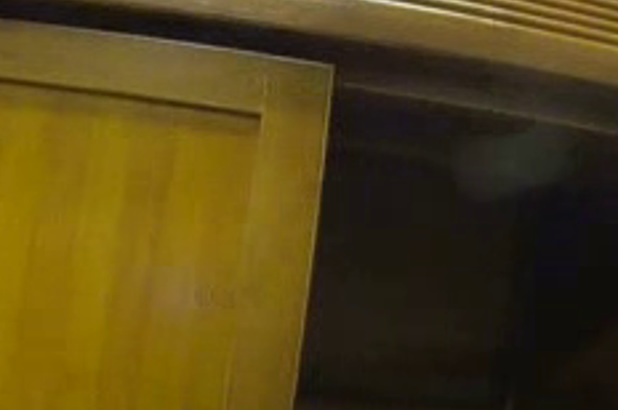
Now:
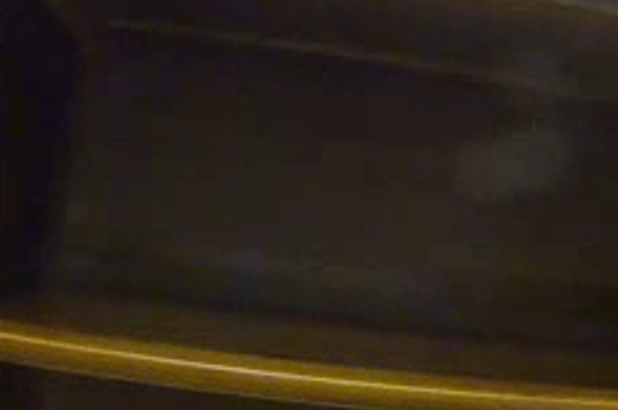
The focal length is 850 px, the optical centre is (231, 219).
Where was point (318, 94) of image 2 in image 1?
hidden
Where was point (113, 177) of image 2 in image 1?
out of view
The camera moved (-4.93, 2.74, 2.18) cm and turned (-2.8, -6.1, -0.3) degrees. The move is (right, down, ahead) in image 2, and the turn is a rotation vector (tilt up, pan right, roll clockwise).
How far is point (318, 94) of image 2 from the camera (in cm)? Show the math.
In image 1: hidden, so can't triangulate
Estimated depth ≈ 70.7 cm
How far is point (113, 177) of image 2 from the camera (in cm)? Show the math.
In image 1: out of view, so can't triangulate
Estimated depth ≈ 70.4 cm
